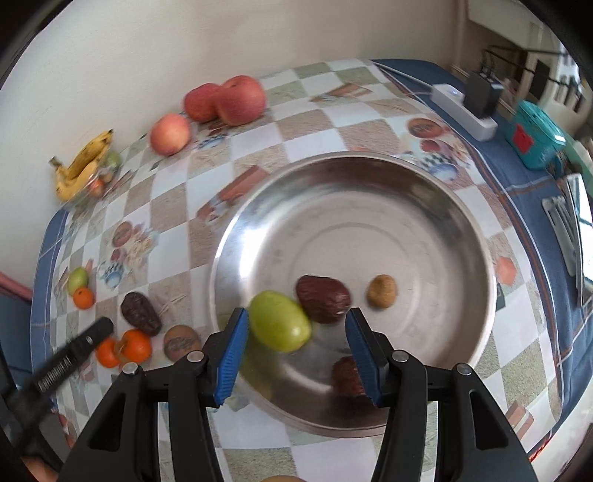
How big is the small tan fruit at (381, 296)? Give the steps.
Actual size ~ 2.6 cm
Opposite edges: (381, 274), (381, 310)
Size in the image = 310 - 274 = 36 px
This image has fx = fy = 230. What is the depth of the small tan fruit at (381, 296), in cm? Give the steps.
Depth = focal length * actual size / size in the image = 230 * 2.6 / 36 = 16.6 cm
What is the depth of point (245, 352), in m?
0.160
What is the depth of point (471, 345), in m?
0.118
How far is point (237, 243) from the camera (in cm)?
19.1
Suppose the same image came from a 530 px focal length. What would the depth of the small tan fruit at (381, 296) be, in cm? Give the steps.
Depth = focal length * actual size / size in the image = 530 * 2.6 / 36 = 38.3 cm
